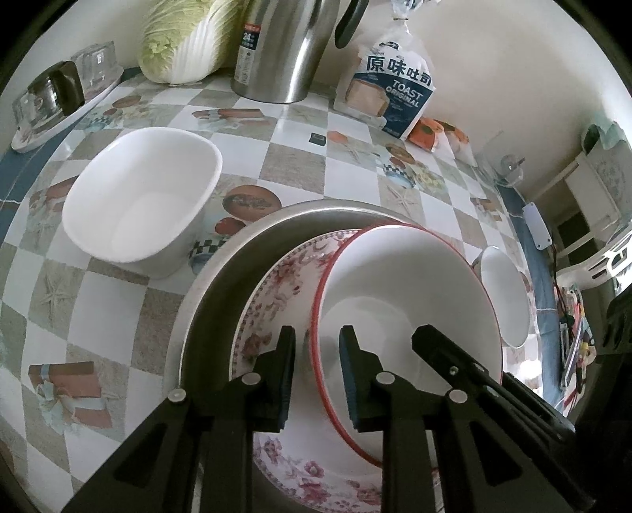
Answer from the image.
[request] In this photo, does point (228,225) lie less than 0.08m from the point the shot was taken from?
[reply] No
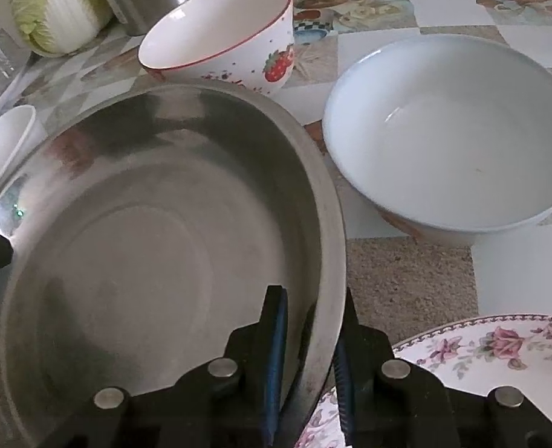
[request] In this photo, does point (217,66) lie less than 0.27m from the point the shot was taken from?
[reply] Yes
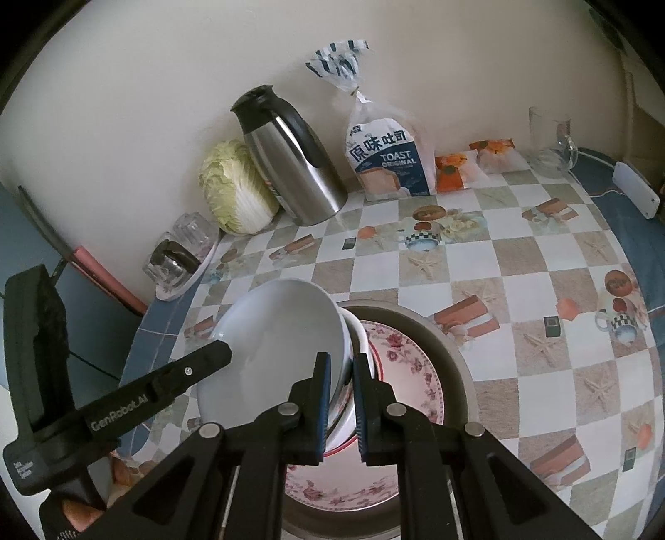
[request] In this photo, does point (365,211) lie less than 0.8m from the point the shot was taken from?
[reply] Yes
